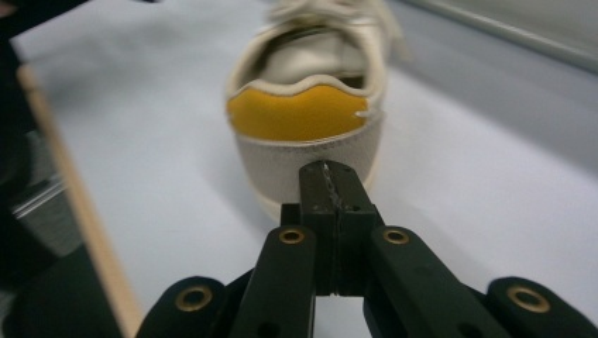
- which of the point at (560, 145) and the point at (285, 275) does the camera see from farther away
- The point at (560, 145) is further away.
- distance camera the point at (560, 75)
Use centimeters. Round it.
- Somewhere near 17 cm.
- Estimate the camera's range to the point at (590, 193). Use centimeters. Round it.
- I'd say 13 cm.
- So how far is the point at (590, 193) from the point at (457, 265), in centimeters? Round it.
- Somewhere around 7 cm.
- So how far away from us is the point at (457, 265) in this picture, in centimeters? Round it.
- Its depth is about 13 cm.
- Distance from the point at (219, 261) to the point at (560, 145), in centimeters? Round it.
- Somewhere around 17 cm.
